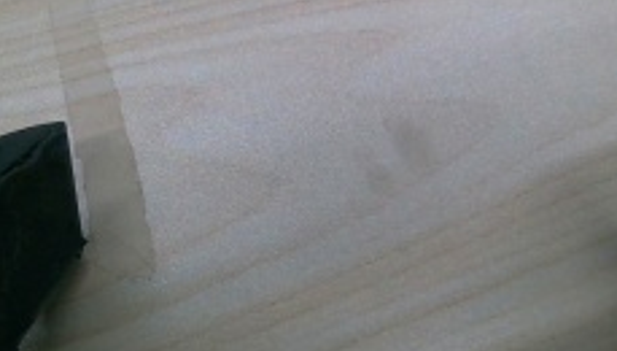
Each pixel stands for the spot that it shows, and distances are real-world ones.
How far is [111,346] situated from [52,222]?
25 millimetres

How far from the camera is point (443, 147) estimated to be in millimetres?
105

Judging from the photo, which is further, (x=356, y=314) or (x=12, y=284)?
(x=356, y=314)

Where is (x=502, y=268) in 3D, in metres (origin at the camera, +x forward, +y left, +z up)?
(0.097, -0.032, -0.015)

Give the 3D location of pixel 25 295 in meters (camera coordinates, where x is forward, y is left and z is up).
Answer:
(0.074, 0.035, -0.015)

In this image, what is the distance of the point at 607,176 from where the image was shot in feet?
0.34

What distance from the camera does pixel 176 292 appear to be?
96mm

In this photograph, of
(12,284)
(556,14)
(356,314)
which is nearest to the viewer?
(12,284)

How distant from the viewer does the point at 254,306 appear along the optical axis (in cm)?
9.5

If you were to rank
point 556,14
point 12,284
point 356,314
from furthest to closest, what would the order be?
point 556,14
point 356,314
point 12,284

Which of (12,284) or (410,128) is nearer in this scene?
(12,284)

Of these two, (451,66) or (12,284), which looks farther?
(451,66)

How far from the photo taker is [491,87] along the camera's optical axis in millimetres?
109

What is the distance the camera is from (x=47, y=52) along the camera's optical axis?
0.368ft

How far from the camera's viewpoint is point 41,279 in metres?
0.08

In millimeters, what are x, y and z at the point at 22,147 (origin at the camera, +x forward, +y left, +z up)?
(77, 38, 4)

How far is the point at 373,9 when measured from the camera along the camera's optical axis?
0.12m

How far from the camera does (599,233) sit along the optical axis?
0.10 metres

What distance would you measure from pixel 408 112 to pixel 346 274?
0.104ft

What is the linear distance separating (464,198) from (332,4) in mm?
47

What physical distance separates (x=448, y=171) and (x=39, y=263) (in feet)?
0.22

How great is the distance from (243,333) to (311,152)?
0.106ft

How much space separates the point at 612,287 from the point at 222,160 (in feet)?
0.22
